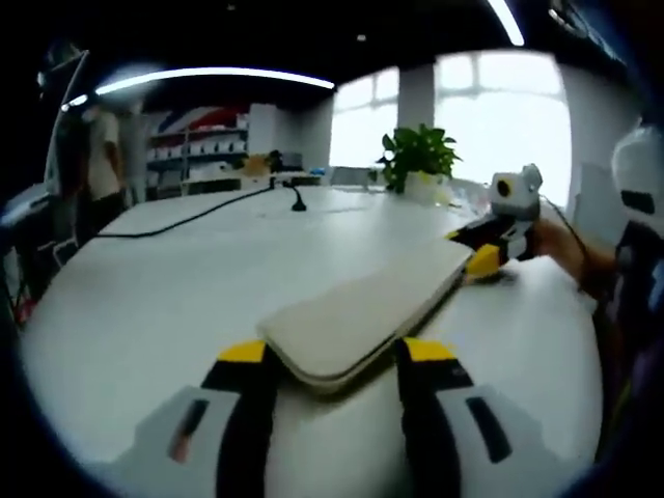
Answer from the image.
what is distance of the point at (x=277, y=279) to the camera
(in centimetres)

It's 20.3 cm away.

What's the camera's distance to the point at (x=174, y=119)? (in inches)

That's 118.7 in.

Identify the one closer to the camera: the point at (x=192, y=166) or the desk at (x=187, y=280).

It's the desk at (x=187, y=280).

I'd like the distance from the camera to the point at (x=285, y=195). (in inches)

Roughly 31.2 in.

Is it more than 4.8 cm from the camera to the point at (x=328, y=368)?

yes

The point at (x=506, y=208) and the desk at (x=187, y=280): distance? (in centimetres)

About 40.2 cm apart.

